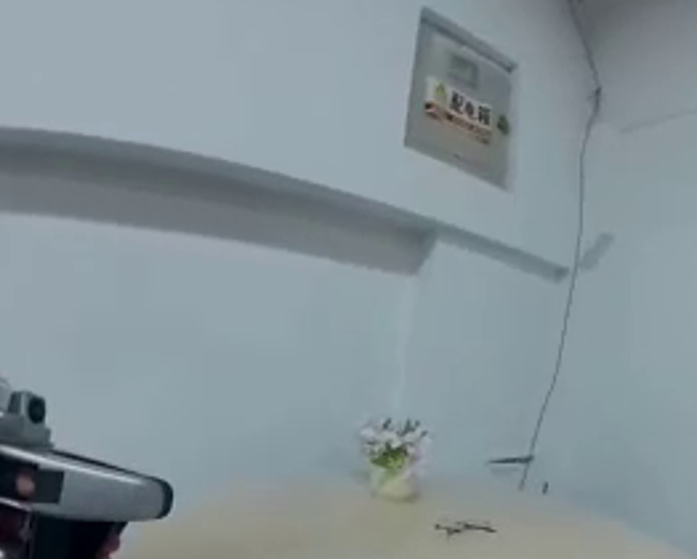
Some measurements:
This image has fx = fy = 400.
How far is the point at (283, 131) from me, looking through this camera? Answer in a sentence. Looking through the camera, the point at (283, 131) is about 1.091 m away.
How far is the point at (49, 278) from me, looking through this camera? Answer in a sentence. Looking through the camera, the point at (49, 278) is about 0.941 m away.
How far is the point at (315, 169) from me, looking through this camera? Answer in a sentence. Looking through the camera, the point at (315, 169) is about 1.117 m away.
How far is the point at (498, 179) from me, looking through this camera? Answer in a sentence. Looking through the camera, the point at (498, 179) is about 1.453 m away.
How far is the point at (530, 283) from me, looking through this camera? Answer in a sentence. Looking through the camera, the point at (530, 283) is about 1.526 m away.
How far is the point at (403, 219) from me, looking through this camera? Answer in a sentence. Looking through the camera, the point at (403, 219) is about 1.308 m away.
